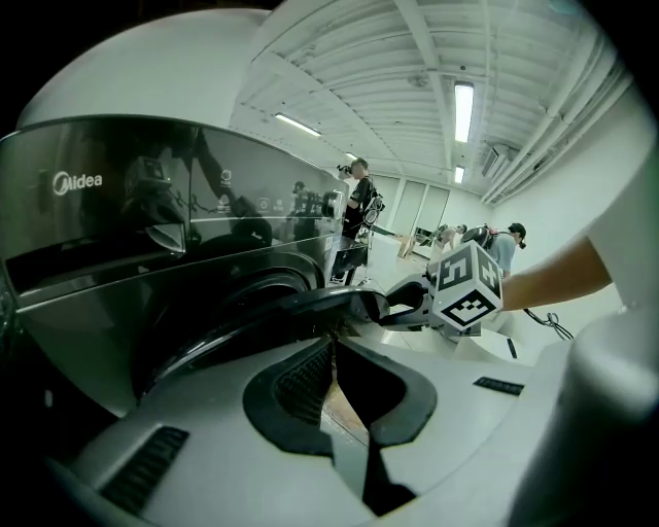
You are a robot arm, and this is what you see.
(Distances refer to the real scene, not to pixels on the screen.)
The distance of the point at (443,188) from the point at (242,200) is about 5.9 m.
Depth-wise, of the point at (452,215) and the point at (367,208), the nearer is the point at (367,208).
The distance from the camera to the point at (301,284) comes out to 0.4 m.
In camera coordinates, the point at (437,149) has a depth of 2.6 m.
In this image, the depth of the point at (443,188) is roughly 4.1 m.
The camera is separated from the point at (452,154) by 2.5 m.
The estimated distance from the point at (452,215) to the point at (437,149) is 2.3 m.
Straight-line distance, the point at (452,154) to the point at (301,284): 4.3 m.
